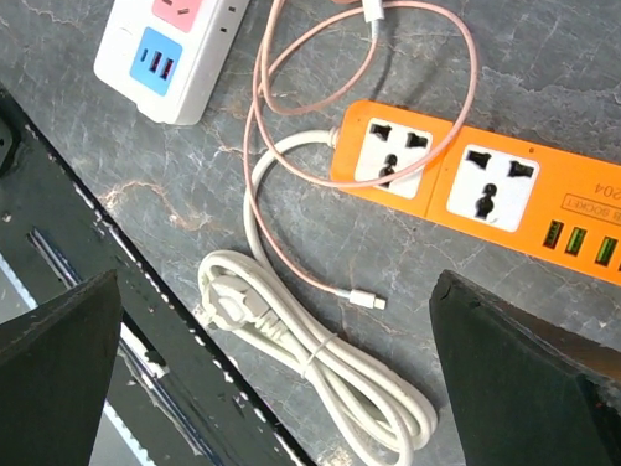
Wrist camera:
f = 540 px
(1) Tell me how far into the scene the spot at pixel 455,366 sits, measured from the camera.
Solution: 0.130 m.
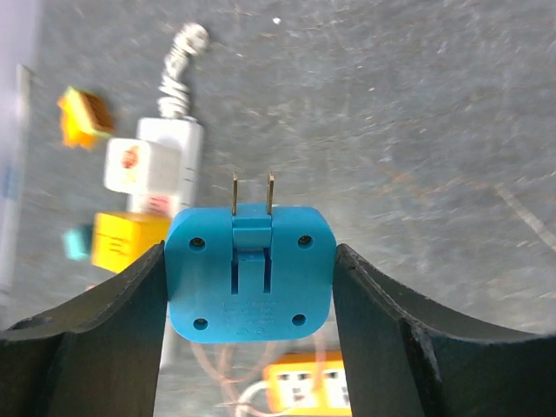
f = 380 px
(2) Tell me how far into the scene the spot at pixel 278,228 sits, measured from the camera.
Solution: 0.133 m.
